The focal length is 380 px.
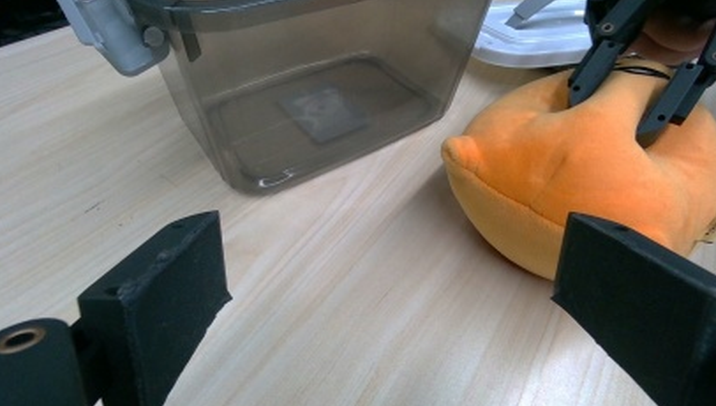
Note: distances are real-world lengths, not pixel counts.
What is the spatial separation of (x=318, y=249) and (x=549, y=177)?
0.129 metres

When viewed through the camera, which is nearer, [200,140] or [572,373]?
[572,373]

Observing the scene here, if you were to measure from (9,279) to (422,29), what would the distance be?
274 mm

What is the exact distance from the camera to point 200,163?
0.272m

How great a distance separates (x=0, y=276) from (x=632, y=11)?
0.360 meters

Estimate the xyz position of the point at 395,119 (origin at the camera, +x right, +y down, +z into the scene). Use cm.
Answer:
(2.7, -6.1, 27.7)

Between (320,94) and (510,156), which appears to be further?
(320,94)

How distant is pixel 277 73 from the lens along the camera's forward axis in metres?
0.193

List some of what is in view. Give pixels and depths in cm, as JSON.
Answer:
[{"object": "tub", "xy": [316, 97], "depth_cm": 21.9}, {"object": "plush", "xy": [547, 186], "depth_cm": 17.7}]

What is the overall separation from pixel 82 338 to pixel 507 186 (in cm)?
17.7

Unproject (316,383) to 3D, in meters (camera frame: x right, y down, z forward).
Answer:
(-0.019, 0.085, 0.178)

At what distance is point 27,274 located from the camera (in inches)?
8.17

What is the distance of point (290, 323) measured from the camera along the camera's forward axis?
7.75 inches

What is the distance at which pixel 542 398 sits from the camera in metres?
0.179

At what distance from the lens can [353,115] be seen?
247mm

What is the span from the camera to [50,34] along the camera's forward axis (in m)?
0.385

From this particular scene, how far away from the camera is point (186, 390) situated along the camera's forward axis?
0.174 m

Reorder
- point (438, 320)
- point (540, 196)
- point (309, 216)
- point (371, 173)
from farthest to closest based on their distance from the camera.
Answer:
point (371, 173)
point (309, 216)
point (438, 320)
point (540, 196)
